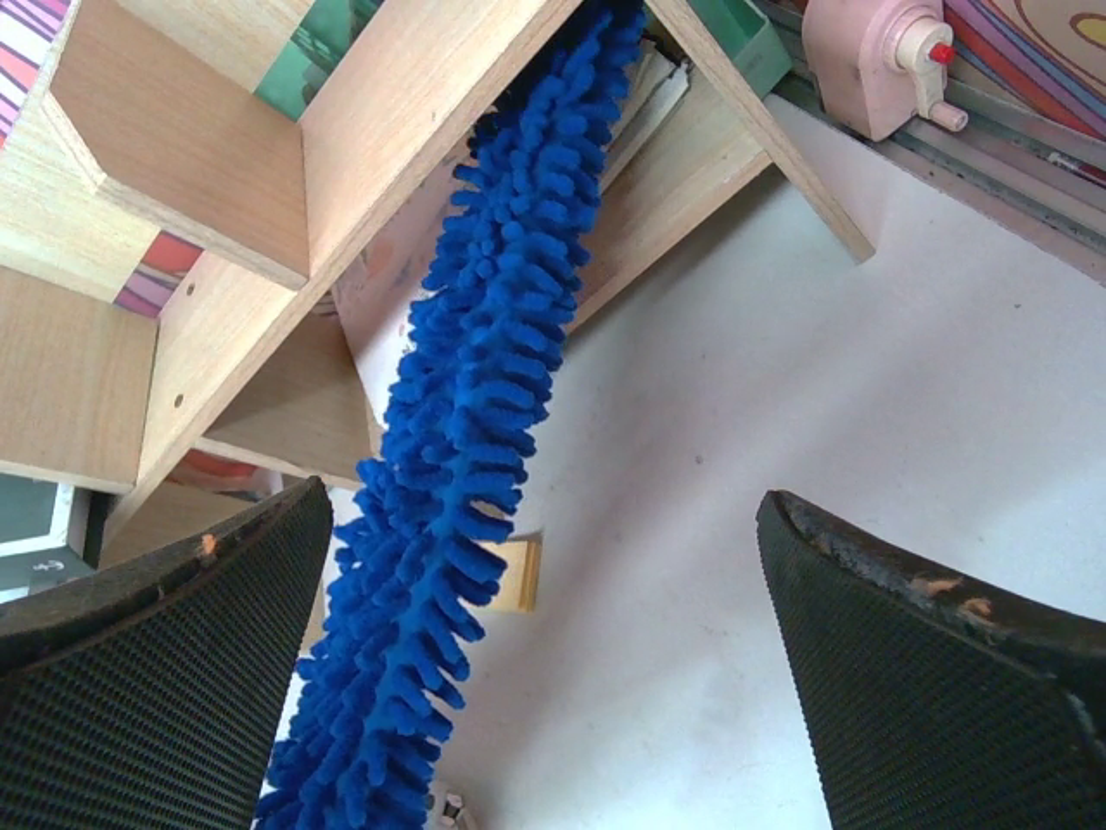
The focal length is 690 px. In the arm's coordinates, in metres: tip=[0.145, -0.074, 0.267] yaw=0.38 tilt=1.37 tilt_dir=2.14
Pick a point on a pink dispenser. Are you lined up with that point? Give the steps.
Pink dispenser: at (877, 52)
Spot straight below the gripper: (910, 629)
Offset right in the picture ≈ 0.055 m, ignoring height (the point only appears left of the landing spot because of the viewpoint)
Offset up in the picture ≈ 0.300 m
Picture right, in the arm's axes = (cos(yaw), sin(yaw)) = (cos(0.38), sin(0.38)) = (0.929, 0.371)
Picture up, in the arm's axes = (-sin(yaw), cos(yaw)) = (-0.371, 0.929)
Move = offset right × picture right + offset up × picture up = 0.055 × (0.929, 0.371) + 0.300 × (-0.371, 0.929) = (-0.060, 0.299) m
Target = tip + move = (0.145, -0.074) + (-0.060, 0.299) = (0.085, 0.225) m
Distance to move = √((-0.060)² + 0.299²) = 0.305 m
Lined up (within 0.02 m)? 0.305 ≥ 0.02, so no
